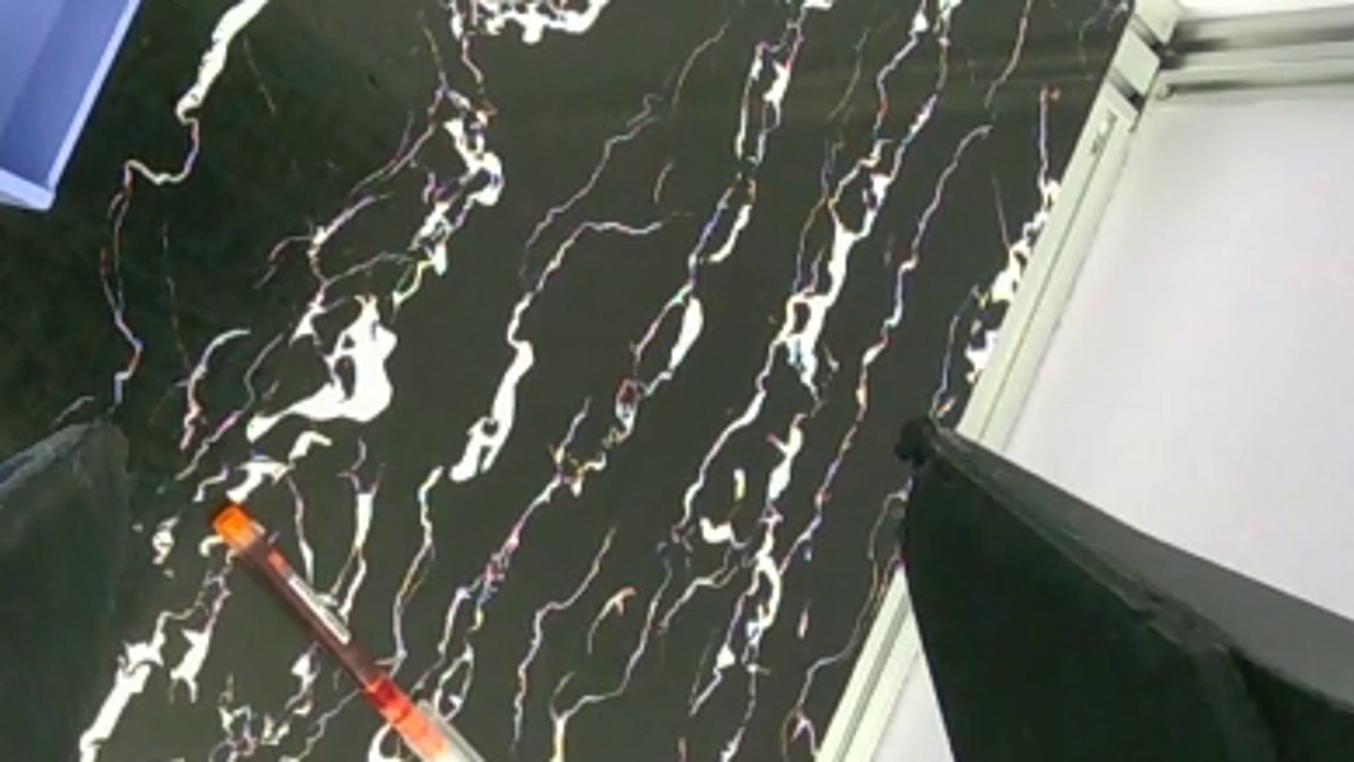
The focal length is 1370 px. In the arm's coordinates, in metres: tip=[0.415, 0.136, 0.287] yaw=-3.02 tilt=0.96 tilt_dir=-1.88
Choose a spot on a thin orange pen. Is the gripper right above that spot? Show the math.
Thin orange pen: pixel (422, 732)
Where the gripper would land: (28, 326)
Gap right in the image: about 0.121 m
Gap up in the image: about -0.140 m
Image right, in the arm's axes = (cos(yaw), sin(yaw)) = (cos(-3.02), sin(-3.02)) = (-0.993, -0.121)
Image up, in the arm's axes = (-sin(yaw), cos(yaw)) = (0.121, -0.993)
Move = gap right * image right + gap up * image up = 0.121 * (-0.993, -0.121) + (-0.140) * (0.121, -0.993) = (-0.137, 0.124) m
Goal = tip + move = (0.415, 0.136) + (-0.137, 0.124) = (0.278, 0.260) m
Distance to move = sqrt((-0.137)^2 + 0.124^2) = 0.185 m
Lined up (within 0.02 m)? 0.185 >= 0.02, so no
